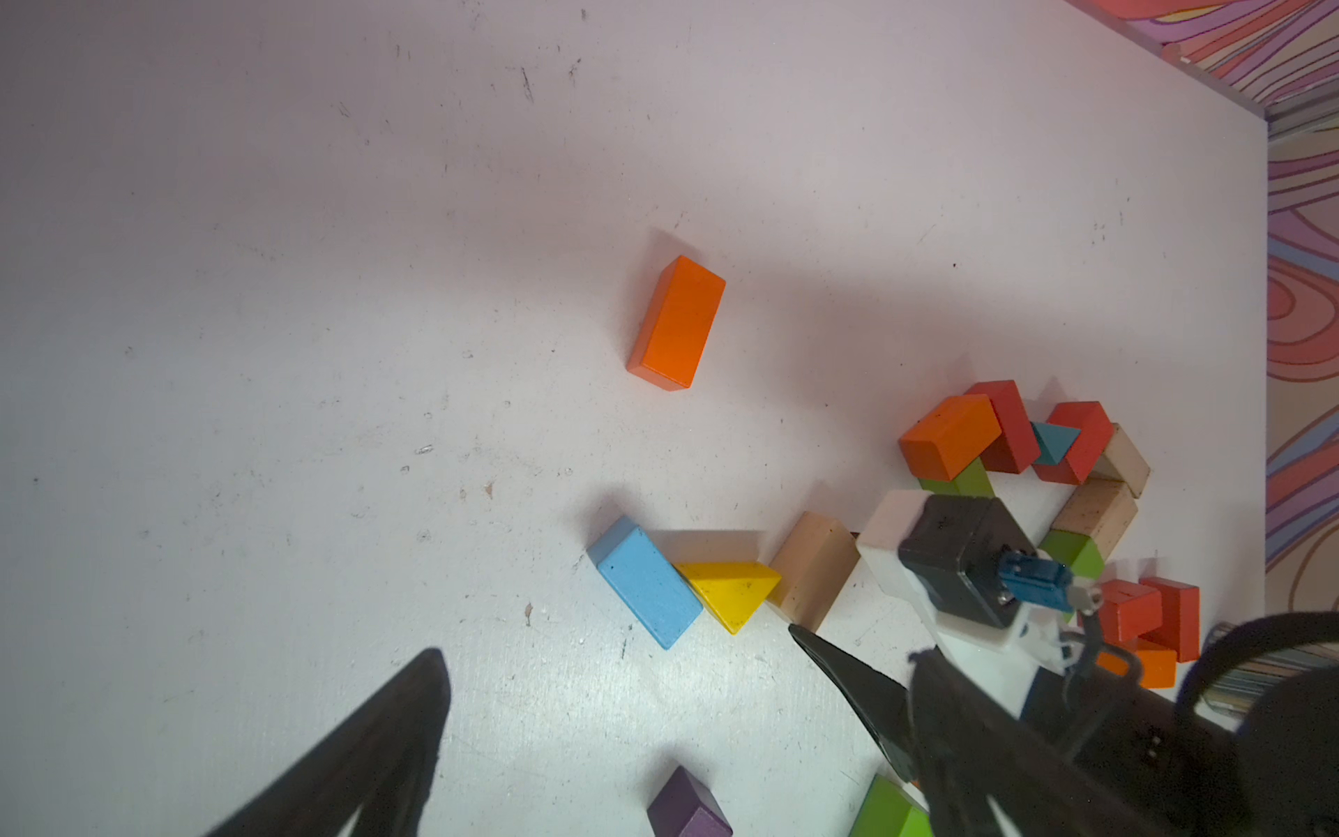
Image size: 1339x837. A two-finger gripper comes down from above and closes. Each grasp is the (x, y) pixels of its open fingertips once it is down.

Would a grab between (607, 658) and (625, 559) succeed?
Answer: No

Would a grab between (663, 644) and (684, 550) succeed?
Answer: Yes

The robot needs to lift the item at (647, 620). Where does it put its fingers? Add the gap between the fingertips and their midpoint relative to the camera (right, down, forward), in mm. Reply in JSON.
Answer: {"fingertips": [[653, 654], [688, 541]], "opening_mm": 60, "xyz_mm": [0, 97, 260]}

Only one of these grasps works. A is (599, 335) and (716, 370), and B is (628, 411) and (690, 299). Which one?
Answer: A

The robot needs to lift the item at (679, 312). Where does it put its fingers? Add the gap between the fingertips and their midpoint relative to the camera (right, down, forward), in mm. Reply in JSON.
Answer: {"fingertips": [[626, 309], [707, 350]], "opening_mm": 52, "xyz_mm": [-2, -42, 262]}

